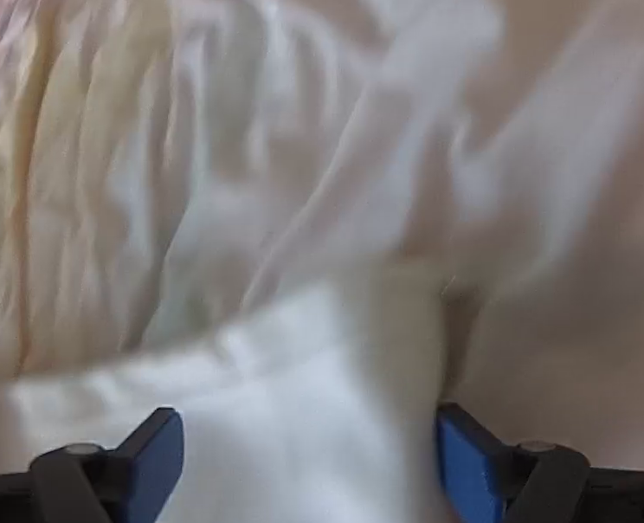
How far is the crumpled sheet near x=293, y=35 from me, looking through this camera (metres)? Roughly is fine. ~0.25 metres.
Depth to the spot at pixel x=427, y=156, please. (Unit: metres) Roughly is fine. ~0.20 metres.
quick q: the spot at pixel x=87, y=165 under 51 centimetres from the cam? Yes.
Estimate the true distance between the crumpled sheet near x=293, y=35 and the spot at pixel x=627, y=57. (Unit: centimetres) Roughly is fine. ~14 centimetres.
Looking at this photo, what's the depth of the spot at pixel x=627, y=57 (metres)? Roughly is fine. ~0.16 metres.
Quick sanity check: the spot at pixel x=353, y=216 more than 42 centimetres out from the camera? No.
